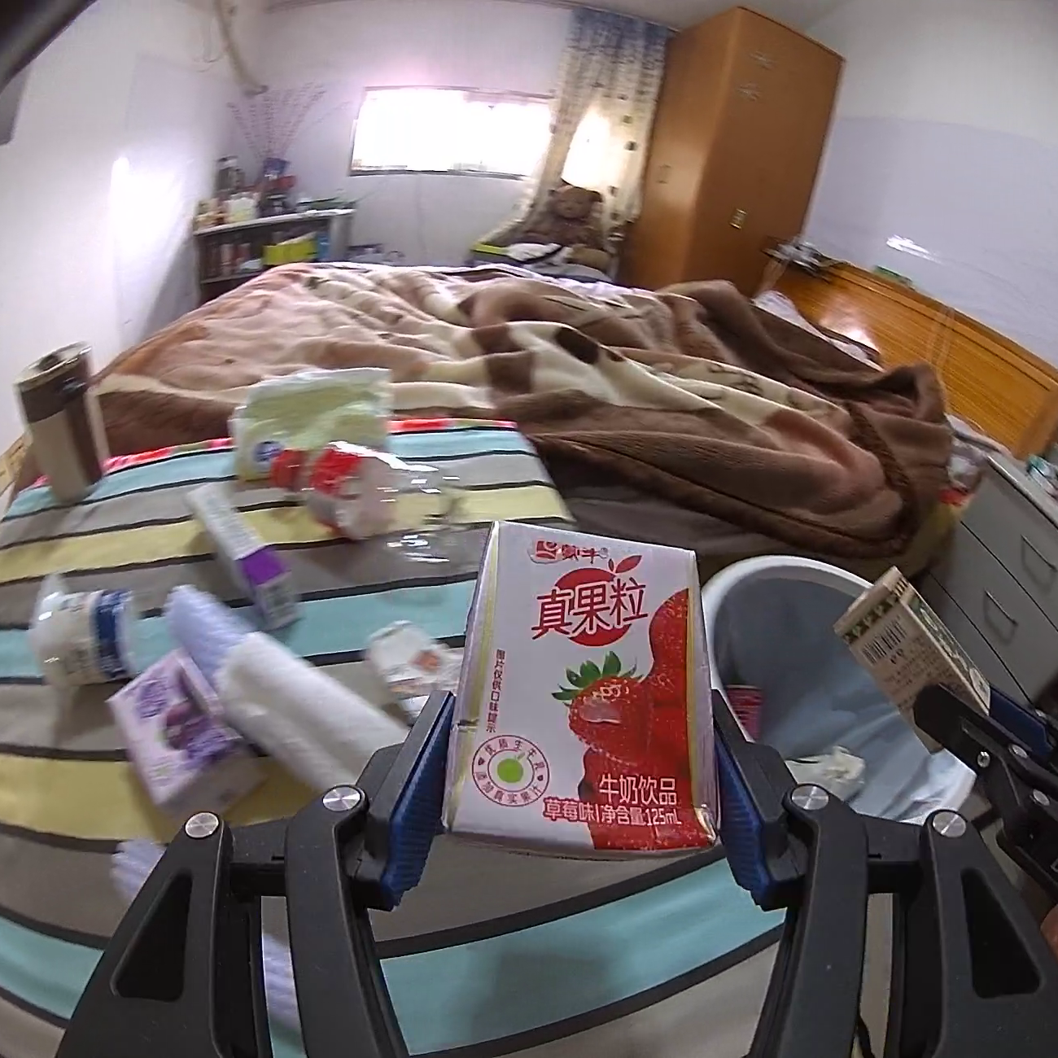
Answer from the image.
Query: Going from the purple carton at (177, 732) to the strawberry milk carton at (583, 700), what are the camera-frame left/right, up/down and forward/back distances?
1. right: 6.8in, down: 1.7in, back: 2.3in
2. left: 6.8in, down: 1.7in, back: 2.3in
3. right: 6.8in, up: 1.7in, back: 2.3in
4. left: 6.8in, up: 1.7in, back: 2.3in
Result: 3
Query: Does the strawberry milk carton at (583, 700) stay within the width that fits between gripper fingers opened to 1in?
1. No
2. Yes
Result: 1
